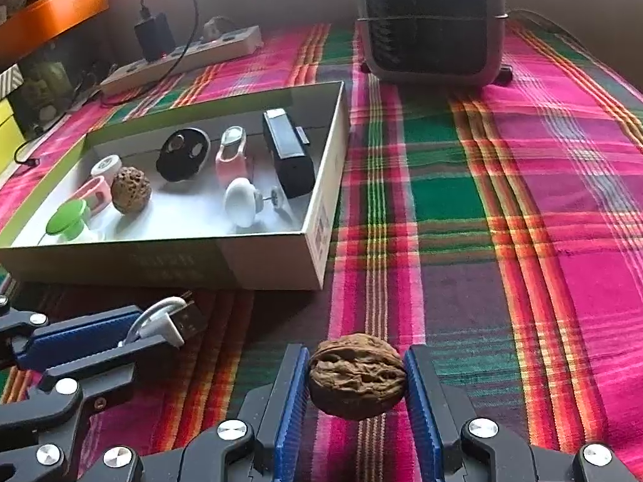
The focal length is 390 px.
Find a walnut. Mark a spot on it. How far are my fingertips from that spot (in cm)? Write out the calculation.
Where the fingertips would meet: pixel (354, 365), depth ≈ 12.9 cm
Walnut: pixel (356, 382), depth ≈ 10.4 cm
Ahead = object depth − fingertip depth = 10.4 − 12.9 = -2.5 cm
Right of the fingertips ≈ 0.0 cm
Down from the fingertips ≈ -0.2 cm
Straight-line distance = √(ahead² + right² + down²) = √((-2.5)² + 0.0² + (-0.2)²) = 2.5 cm
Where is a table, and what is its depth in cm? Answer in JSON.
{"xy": [543, 215], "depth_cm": 18.5}
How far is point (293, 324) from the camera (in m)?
0.162
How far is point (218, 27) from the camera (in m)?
0.473
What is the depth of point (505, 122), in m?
0.251
